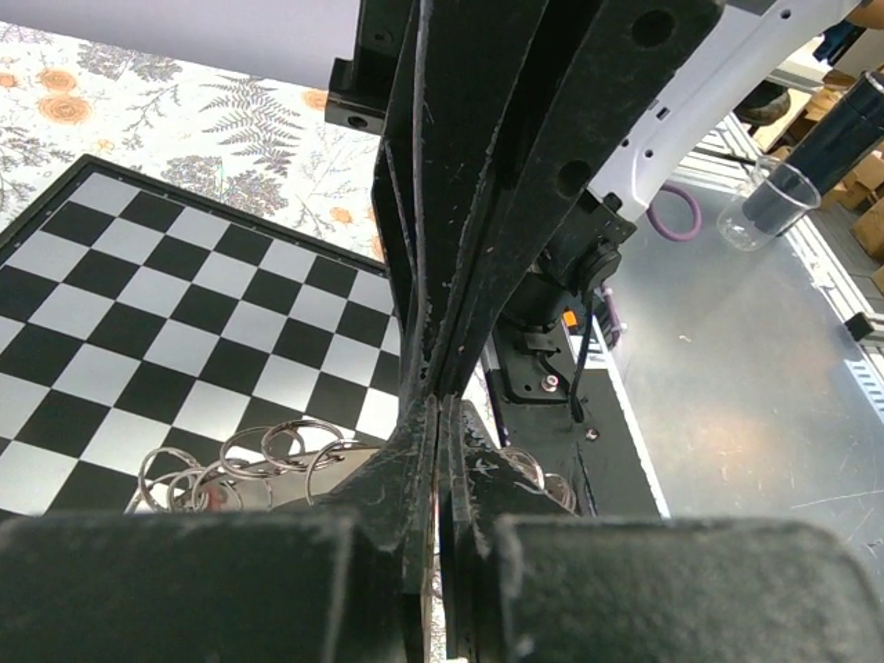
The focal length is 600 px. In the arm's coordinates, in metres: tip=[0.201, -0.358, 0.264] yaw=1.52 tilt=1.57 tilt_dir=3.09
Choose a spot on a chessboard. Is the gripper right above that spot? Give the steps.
Chessboard: pixel (152, 323)
Spot straight below the gripper: (317, 637)
Error right in the picture ≈ -0.137 m
Error up in the picture ≈ 0.177 m
Picture right, in the arm's axes = (cos(yaw), sin(yaw)) = (cos(1.52), sin(1.52)) = (0.051, 0.999)
Picture up, in the arm's axes = (-sin(yaw), cos(yaw)) = (-0.999, 0.051)
Move = error right × picture right + error up × picture up = -0.137 × (0.051, 0.999) + 0.177 × (-0.999, 0.051) = (-0.184, -0.128) m
Target = tip + move = (0.201, -0.358) + (-0.184, -0.128) = (0.017, -0.486) m
Length of the move = √((-0.184)² + (-0.128)²) = 0.224 m
Lined up (within 0.02 m)? 0.224 ≥ 0.02, so no
